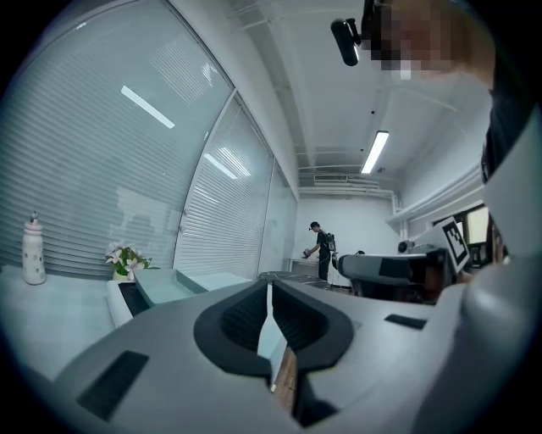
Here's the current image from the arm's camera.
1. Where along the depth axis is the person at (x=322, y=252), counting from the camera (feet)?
9.8 feet
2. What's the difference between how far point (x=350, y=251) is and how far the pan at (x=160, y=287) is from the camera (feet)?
9.1 feet
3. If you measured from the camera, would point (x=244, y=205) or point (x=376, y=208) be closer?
point (x=244, y=205)
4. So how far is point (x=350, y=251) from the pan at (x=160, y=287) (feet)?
12.5 feet
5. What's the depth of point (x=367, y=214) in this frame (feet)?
10.3 feet
